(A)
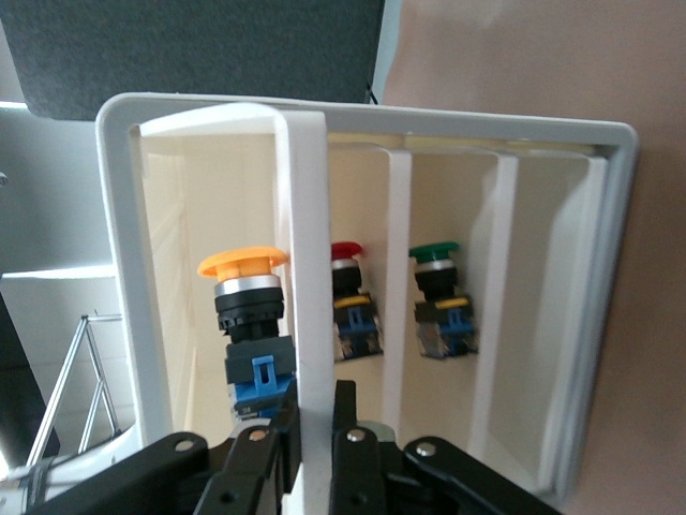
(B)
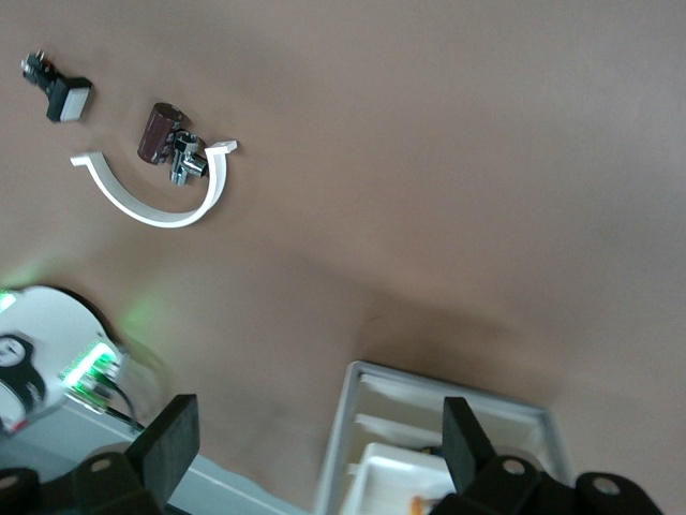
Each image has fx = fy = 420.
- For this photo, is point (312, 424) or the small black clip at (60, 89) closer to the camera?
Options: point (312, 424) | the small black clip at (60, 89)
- the small black clip at (60, 89)
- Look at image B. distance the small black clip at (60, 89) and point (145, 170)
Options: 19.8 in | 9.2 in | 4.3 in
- 4.3 in
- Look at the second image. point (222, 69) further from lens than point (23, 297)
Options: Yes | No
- No
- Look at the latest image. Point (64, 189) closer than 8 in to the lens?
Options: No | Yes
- No
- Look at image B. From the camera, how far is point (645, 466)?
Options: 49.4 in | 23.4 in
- 23.4 in
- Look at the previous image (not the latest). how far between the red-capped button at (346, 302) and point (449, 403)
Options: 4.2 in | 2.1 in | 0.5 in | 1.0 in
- 4.2 in
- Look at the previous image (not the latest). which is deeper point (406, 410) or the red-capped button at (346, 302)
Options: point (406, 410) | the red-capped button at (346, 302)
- point (406, 410)
